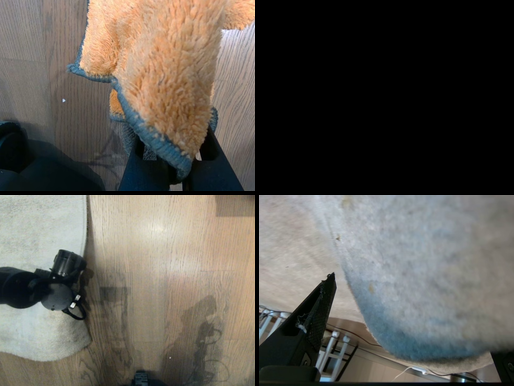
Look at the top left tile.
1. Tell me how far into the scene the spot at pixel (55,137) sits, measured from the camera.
0.518 m
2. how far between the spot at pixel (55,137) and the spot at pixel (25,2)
0.295 m
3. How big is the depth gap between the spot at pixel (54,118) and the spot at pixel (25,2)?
0.096 m
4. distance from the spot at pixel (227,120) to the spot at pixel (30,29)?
0.440 m
